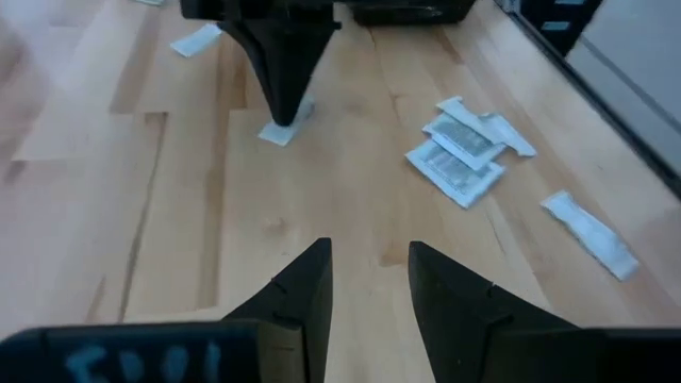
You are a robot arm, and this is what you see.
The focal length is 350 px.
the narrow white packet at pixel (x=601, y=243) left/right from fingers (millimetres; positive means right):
+152
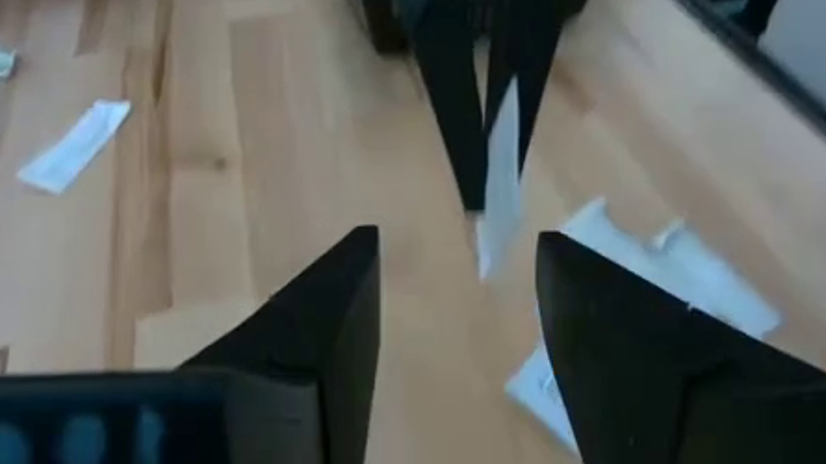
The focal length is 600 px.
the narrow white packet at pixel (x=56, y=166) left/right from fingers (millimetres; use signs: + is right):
-175
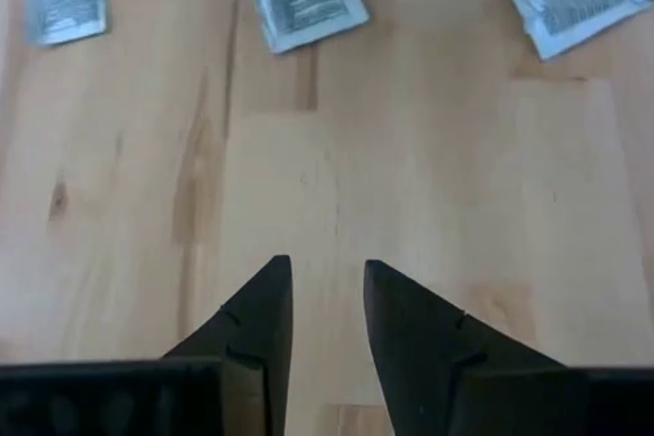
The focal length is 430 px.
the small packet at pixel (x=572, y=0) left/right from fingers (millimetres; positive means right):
+120
